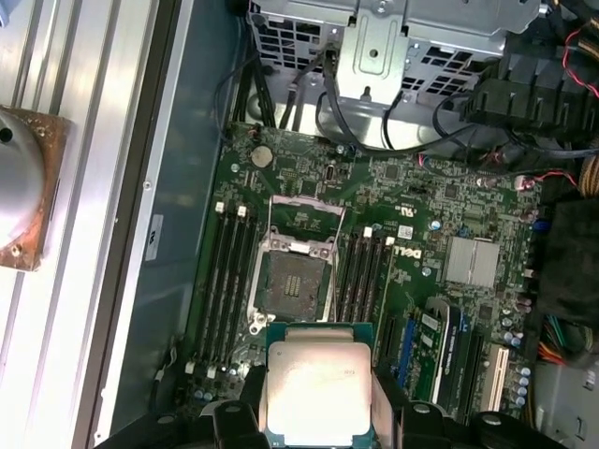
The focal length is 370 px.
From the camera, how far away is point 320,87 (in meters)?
0.366

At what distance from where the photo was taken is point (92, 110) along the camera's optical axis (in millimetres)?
377

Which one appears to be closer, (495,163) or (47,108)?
(495,163)

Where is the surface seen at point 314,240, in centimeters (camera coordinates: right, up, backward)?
(1.5, -1.0, -34.4)

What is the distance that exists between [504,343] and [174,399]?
1.024ft

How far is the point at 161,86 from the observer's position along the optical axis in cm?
20.2

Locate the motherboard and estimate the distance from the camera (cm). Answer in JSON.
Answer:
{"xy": [421, 210], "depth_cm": 34.9}

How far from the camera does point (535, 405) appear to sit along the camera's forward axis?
1.106ft

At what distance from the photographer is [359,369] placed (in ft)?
0.495

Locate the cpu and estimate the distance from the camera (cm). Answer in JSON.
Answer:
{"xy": [317, 387], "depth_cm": 15.1}

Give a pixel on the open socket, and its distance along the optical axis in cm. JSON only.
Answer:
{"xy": [292, 279], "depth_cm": 34.6}

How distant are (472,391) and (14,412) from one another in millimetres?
446

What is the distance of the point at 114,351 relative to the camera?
199mm

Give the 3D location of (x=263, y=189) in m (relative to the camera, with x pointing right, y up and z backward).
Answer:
(-0.033, 0.038, -0.351)

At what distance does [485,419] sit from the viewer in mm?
104

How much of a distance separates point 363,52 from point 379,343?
0.250m

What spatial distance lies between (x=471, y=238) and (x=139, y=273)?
0.288 m

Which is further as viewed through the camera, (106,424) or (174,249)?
(174,249)

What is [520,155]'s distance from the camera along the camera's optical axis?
34.6 cm

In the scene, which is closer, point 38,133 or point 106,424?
point 106,424
